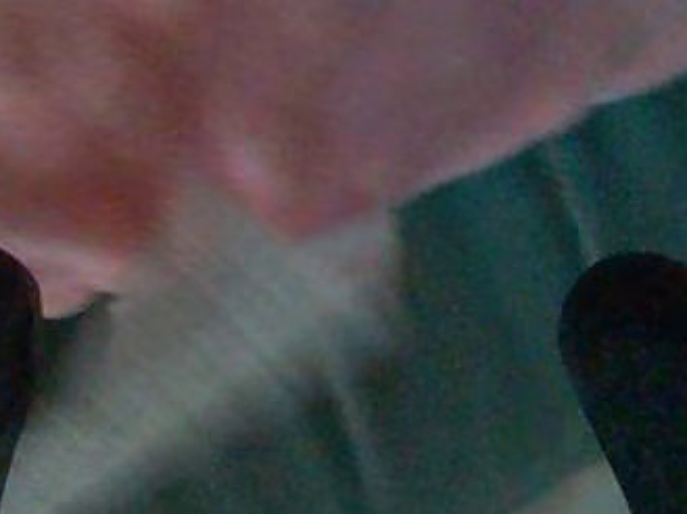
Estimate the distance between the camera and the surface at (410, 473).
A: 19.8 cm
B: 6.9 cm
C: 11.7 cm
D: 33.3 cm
A
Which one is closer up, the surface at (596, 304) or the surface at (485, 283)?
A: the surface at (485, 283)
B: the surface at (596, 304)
B
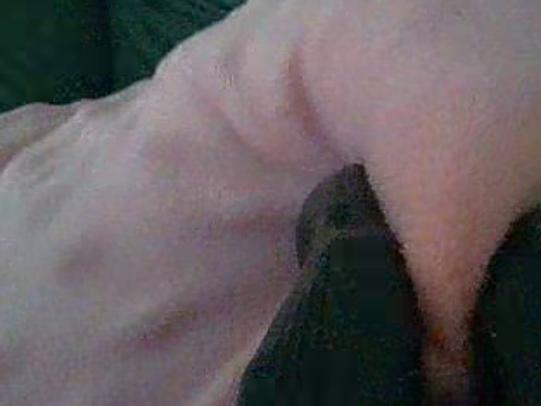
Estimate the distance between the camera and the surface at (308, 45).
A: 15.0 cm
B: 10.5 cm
B
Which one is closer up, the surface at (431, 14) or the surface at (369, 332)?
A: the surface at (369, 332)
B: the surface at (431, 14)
A
